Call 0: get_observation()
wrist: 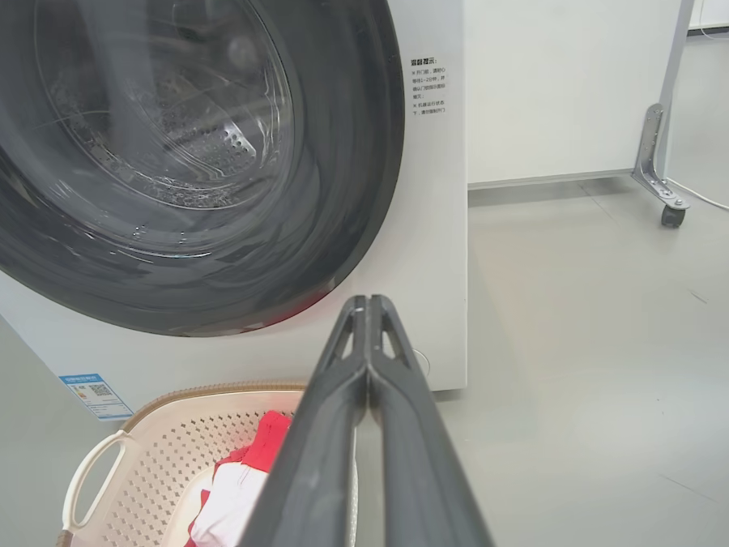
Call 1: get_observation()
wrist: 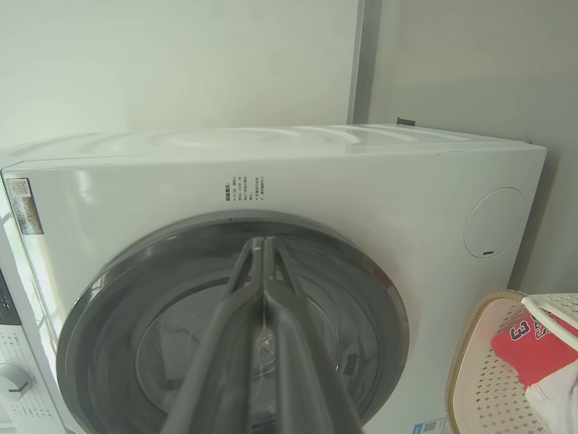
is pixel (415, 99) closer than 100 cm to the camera Yes
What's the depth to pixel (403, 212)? 42.0 cm
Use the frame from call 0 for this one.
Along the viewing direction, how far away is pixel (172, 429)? 50.9 cm
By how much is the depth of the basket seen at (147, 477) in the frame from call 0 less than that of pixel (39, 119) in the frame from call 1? 32.2 cm
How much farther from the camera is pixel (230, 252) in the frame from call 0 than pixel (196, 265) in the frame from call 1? 7.0 cm
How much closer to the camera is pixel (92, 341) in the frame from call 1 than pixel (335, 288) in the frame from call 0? 10.8 cm
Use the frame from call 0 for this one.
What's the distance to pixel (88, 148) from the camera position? 43.9 cm
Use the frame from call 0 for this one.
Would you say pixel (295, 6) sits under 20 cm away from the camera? No
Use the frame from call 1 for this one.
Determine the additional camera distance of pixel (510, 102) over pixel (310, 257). 13.3 cm
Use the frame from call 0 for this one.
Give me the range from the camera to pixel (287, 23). 32.9 cm
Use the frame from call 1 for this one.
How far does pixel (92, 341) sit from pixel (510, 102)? 72.0 cm
